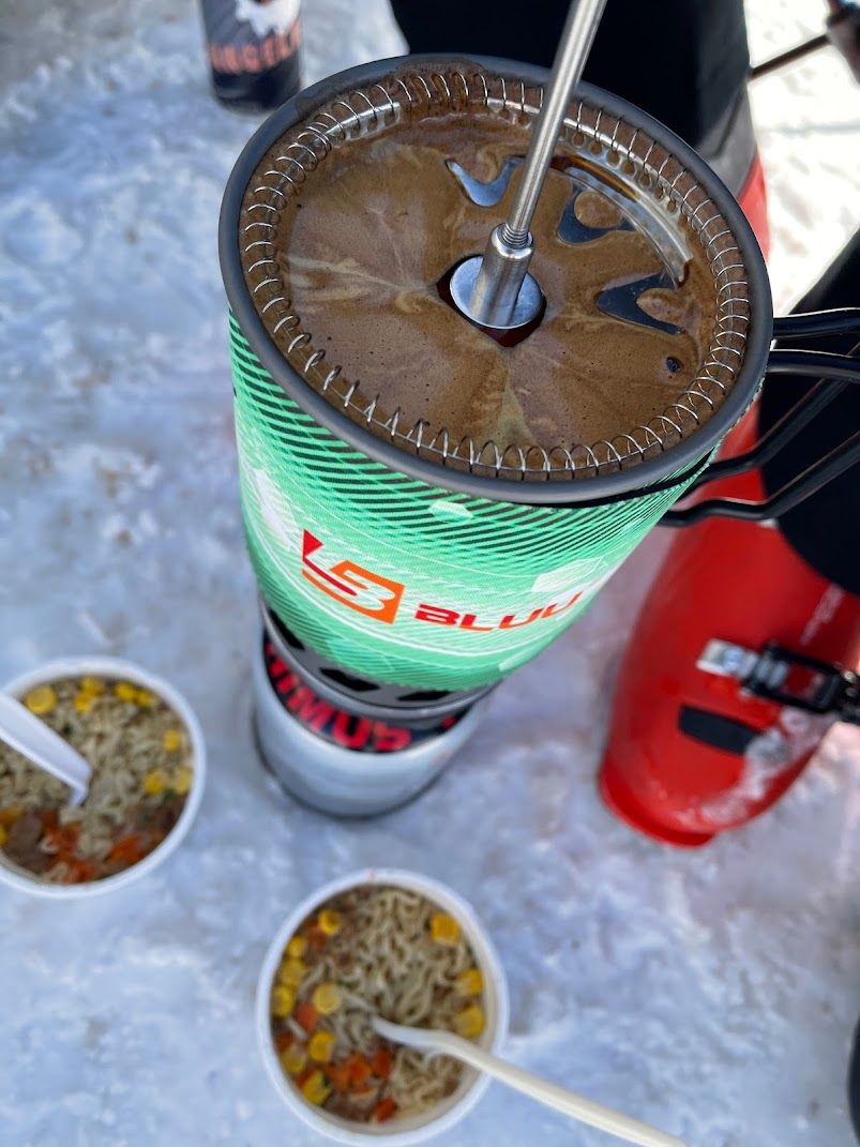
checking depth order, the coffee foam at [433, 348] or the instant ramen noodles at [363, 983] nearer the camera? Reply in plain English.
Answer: Of the coffee foam at [433, 348] and the instant ramen noodles at [363, 983], the lower depth value goes to the coffee foam.
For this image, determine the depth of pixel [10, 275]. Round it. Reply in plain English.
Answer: The z-distance from the camera to pixel [10, 275] is 72cm.
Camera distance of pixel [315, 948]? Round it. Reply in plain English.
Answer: The depth of pixel [315, 948] is 57cm.
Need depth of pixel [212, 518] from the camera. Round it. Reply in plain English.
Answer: Pixel [212, 518] has a depth from the camera of 68cm.
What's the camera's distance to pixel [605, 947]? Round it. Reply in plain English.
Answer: The distance between the camera and pixel [605, 947] comes out to 63cm.
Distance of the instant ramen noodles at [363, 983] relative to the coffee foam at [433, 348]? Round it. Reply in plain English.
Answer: The actual distance between the coffee foam at [433, 348] and the instant ramen noodles at [363, 983] is close to 30cm.
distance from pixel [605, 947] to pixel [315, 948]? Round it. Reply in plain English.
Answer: The distance separating pixel [605, 947] and pixel [315, 948] is roughly 14cm.
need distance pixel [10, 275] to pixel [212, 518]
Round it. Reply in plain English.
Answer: The Euclidean distance from pixel [10, 275] to pixel [212, 518] measures 17cm.
